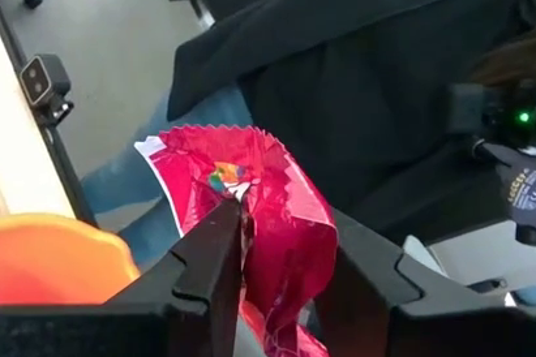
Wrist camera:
the orange cup at <25, 258> camera distance: 31.4 centimetres
fingertip centering move for the orange cup at <25, 258>: 16.8 centimetres left; 13.3 centimetres down
